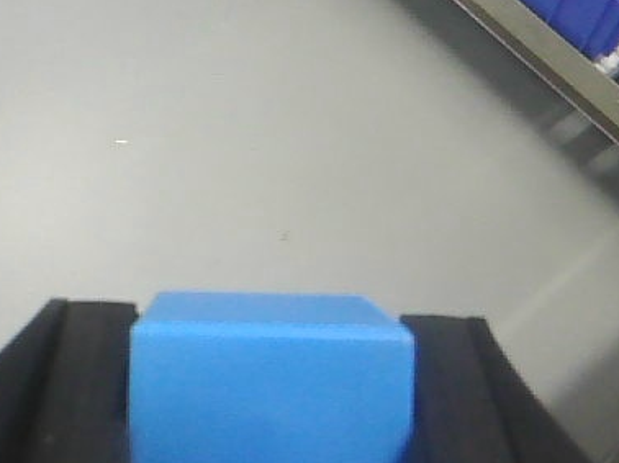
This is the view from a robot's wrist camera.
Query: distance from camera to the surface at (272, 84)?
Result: Approx. 1.39 meters.
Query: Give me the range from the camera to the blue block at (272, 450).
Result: Approx. 0.11 meters.
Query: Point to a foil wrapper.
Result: Not in the image.
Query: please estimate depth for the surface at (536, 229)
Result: Approx. 1.35 meters.
